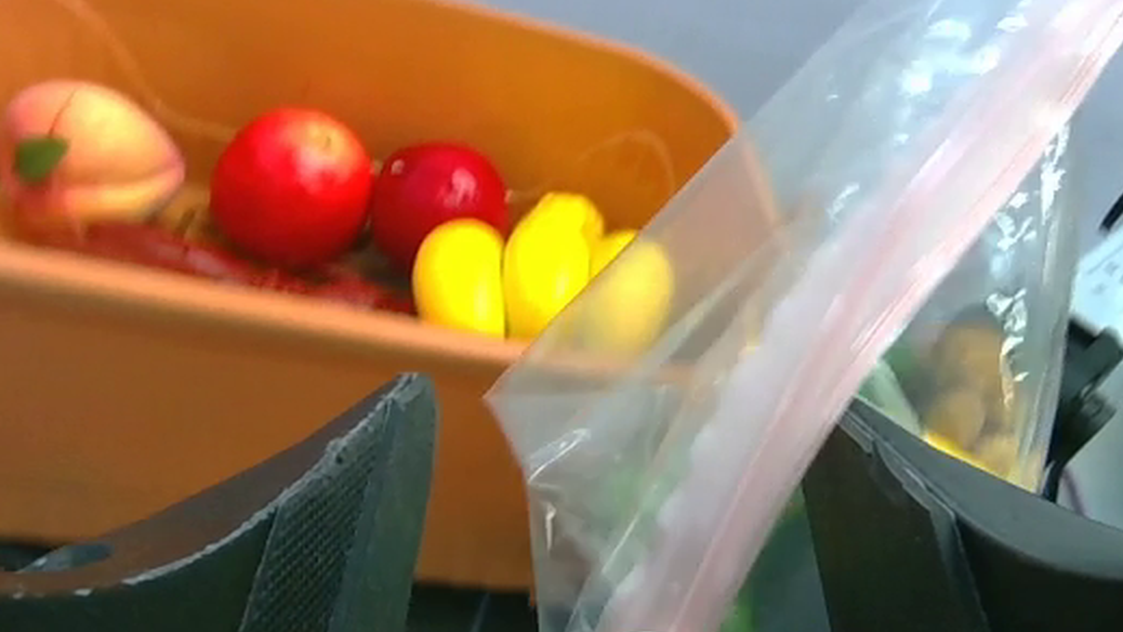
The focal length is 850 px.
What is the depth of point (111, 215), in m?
0.40
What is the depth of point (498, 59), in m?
0.47
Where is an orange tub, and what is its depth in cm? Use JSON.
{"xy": [107, 390], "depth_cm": 25.3}
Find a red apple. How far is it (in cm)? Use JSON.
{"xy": [295, 174], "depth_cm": 42.1}
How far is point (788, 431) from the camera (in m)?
0.12
